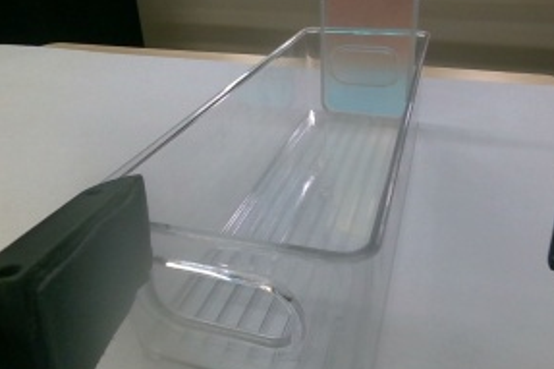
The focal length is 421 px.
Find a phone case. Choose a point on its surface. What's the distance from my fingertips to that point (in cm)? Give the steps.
Where the fingertips would meet: pixel (345, 186), depth ≈ 11.2 cm
Phone case: pixel (371, 18), depth ≈ 31.7 cm
Forward = object depth − fingertip depth = 31.7 − 11.2 = 20.5 cm
Right of the fingertips ≈ 3.6 cm
Down from the fingertips ≈ -11.5 cm
Total distance = √(forward² + right² + down²) = √(20.5² + 3.6² + (-11.5)²) = 23.8 cm
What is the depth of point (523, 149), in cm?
30.3
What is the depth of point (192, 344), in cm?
17.5
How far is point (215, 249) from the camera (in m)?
0.123
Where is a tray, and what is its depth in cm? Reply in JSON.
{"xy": [223, 307], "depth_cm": 19.2}
